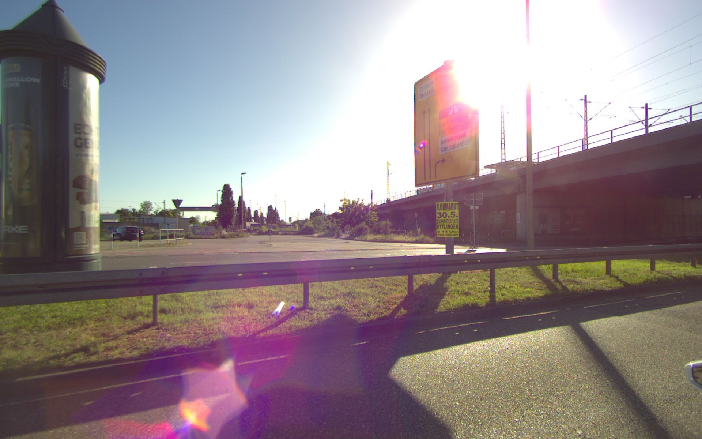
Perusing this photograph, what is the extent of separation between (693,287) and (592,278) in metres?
2.08

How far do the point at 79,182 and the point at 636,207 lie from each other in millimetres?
50640

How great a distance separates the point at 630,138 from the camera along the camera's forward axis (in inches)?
901

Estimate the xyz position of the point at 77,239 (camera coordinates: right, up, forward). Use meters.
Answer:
(-5.25, -0.32, 6.84)

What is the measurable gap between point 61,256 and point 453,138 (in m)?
8.66

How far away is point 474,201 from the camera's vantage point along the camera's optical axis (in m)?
24.7

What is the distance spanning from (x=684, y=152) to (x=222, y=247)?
27.5m

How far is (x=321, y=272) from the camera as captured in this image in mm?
5189

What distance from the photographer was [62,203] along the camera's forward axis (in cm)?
647

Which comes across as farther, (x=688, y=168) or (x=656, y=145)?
(x=688, y=168)

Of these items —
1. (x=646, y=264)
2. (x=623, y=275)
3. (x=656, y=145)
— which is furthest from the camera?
(x=656, y=145)

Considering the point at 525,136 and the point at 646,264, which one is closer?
the point at 646,264

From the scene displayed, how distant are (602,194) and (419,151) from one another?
1516 inches

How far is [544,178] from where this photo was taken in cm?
3353

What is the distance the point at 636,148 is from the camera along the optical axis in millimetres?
24713

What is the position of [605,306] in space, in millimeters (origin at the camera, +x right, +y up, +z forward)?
(4195, -1349, 5995)

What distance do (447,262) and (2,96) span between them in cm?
823

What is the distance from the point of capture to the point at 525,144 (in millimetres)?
11125

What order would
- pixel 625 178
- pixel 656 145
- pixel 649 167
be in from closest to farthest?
pixel 656 145 → pixel 649 167 → pixel 625 178

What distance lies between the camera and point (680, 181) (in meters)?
35.0

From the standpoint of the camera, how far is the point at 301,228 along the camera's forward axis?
78245mm

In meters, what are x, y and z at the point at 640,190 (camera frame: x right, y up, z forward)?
(33.09, 3.48, 41.55)

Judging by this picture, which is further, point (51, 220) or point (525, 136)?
point (525, 136)
